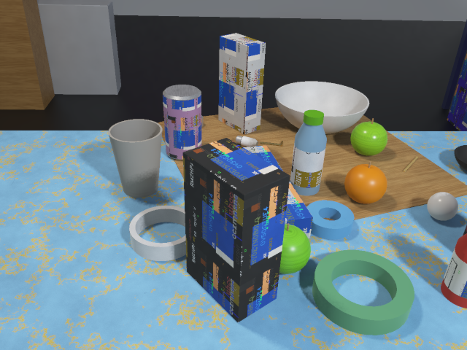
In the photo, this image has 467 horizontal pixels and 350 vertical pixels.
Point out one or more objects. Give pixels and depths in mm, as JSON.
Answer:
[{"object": "bowl", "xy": [322, 101], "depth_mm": 1010}]

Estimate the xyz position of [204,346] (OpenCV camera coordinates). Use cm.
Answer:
(-3.1, 18.3, 48.2)

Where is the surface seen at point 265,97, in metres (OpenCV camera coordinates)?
(0.215, -0.515, 3.003)

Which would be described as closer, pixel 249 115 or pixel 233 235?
pixel 233 235

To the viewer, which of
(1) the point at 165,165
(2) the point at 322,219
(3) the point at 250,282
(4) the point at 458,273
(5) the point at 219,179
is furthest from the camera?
(1) the point at 165,165

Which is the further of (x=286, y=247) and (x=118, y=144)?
(x=118, y=144)

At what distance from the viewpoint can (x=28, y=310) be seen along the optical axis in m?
0.517

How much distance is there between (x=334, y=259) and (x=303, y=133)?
0.208 m

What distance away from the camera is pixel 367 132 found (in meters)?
0.817

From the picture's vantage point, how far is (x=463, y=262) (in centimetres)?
51.6

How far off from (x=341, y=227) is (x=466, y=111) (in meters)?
2.293

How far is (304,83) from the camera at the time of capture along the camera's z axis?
39.59 inches

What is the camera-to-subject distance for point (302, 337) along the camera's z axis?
496 mm

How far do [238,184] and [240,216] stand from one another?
3.1 centimetres

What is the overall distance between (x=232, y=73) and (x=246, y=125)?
10.4 cm

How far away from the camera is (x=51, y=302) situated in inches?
20.74

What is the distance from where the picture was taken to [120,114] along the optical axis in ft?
8.845

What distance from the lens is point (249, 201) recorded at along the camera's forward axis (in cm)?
42.8
